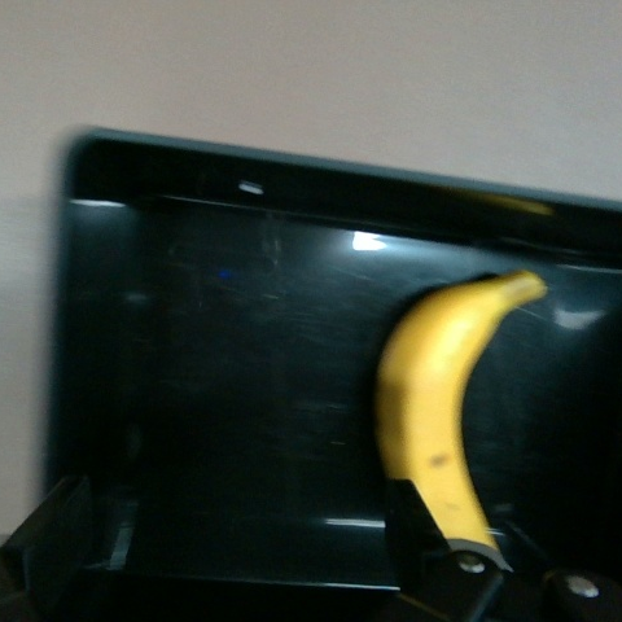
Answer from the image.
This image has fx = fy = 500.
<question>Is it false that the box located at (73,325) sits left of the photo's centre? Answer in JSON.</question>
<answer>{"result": "no"}</answer>
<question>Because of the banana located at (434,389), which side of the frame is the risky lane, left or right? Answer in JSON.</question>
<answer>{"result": "right"}</answer>
